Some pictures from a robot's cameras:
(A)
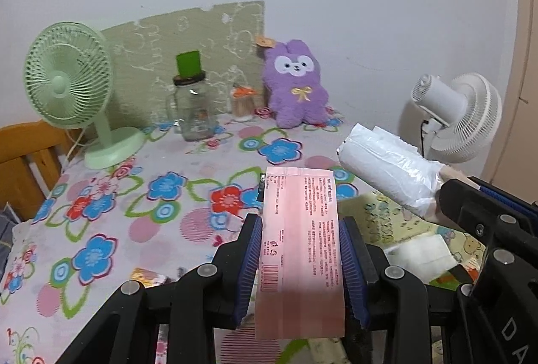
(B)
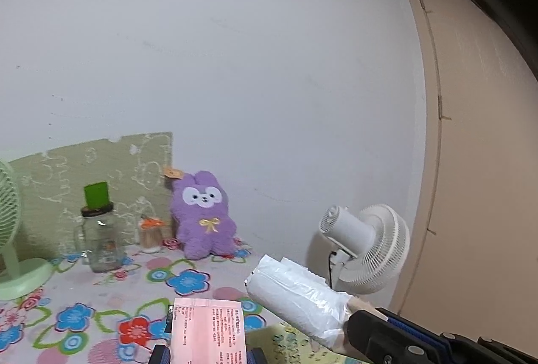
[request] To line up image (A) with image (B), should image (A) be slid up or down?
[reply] down
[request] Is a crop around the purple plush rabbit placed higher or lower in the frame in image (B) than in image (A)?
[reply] lower
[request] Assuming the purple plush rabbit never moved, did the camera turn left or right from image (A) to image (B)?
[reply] right
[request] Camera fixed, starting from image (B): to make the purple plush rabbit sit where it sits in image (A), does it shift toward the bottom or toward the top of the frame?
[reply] toward the top
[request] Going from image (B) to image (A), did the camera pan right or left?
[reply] left
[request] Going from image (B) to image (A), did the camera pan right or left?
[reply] left
